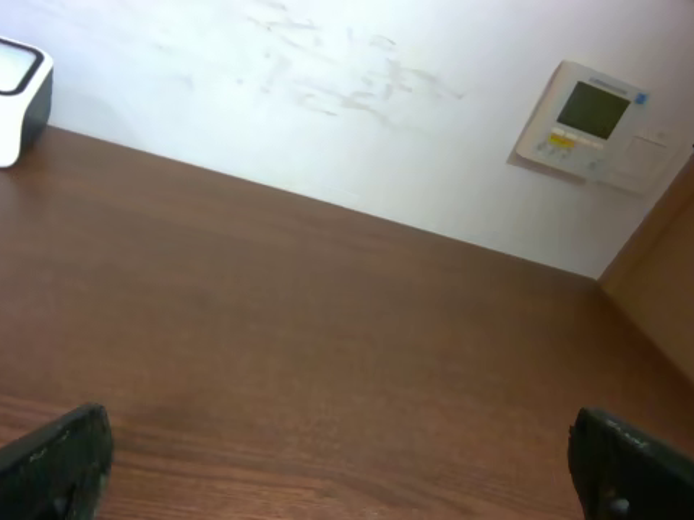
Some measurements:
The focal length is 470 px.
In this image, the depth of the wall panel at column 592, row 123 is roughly 62.0 cm.
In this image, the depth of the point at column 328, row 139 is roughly 59.7 cm.
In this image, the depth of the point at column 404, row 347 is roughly 42.6 cm.
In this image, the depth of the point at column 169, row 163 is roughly 57.7 cm.
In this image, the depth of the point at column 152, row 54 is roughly 52.3 cm.
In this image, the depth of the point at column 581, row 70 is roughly 58.1 cm.
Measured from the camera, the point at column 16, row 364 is 27.4 cm away.
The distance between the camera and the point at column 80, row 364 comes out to 29.1 cm.
